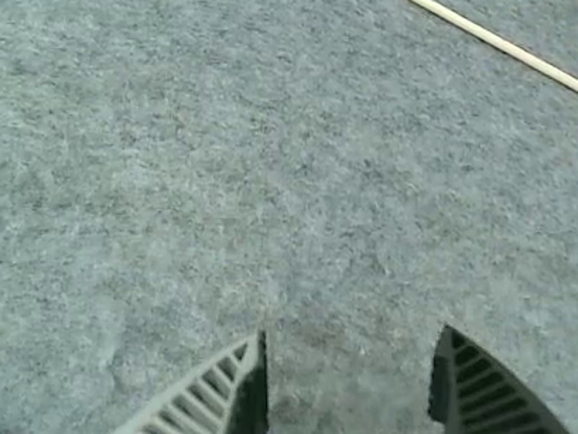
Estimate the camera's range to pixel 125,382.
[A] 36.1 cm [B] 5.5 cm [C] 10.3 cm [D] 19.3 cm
[D] 19.3 cm
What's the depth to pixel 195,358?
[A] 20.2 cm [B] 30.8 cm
[A] 20.2 cm
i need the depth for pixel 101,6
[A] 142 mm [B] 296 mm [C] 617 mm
[B] 296 mm
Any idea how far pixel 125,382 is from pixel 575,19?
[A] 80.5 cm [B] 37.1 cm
[B] 37.1 cm
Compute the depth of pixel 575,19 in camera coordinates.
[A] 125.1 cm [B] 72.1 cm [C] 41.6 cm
[C] 41.6 cm
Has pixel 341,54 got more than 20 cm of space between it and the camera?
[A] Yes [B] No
[A] Yes
